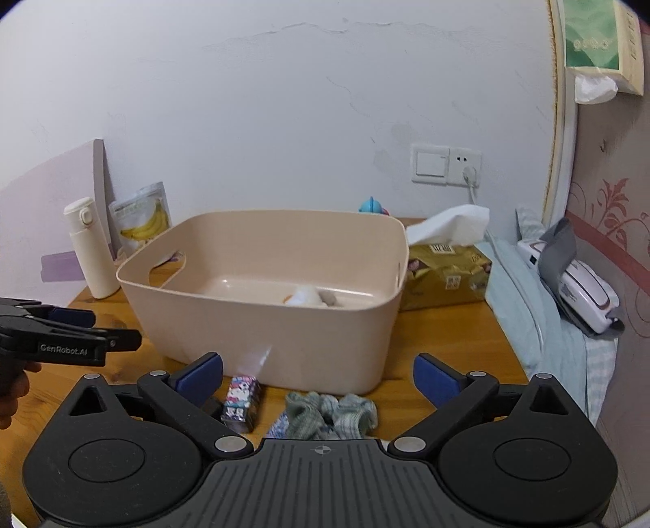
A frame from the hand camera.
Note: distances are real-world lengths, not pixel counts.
How much distance lies between the spot at <555, 112> and the spot at <294, 338>, point to point? -> 82.3 centimeters.
Depth to the spot at <178, 473>, please. -> 4.5 centimeters.
Find the distance between the spot at <555, 112> and the camera. -> 49.9 centimeters.
Do you think the spot at <135, 112> or the spot at <240, 323> is closer to the camera? -> The spot at <240, 323>.
Tell me the distance from the viewpoint to the spot at <294, 338>. -> 23.0 centimeters.
Can you tell how far the spot at <230, 271> is from the camera? -> 45.9 centimeters.
What depth does the camera see the spot at <475, 255> at? -> 37.9 centimeters.
